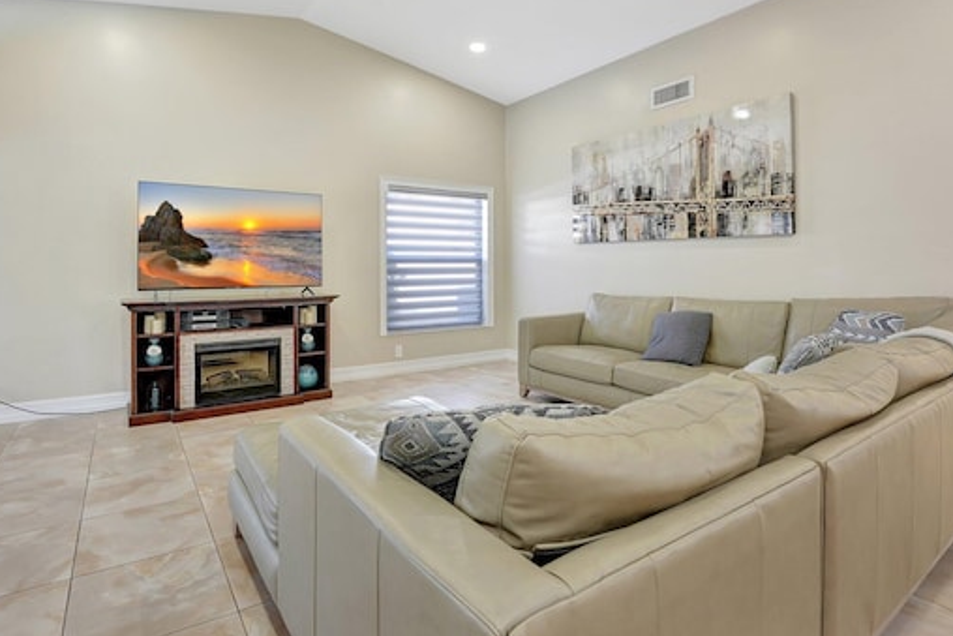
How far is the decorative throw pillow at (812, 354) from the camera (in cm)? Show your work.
Edges: (778, 367), (841, 342)
Actual size: about 28.6 cm
Size in pixels = sqrt((841 - 778)^2 + (367 - 342)^2) = 68 px
Focal length: about 530 px
Distance = focal length * actual size / size in pixels = 530 * 28.6 / 68 = 222.9 cm
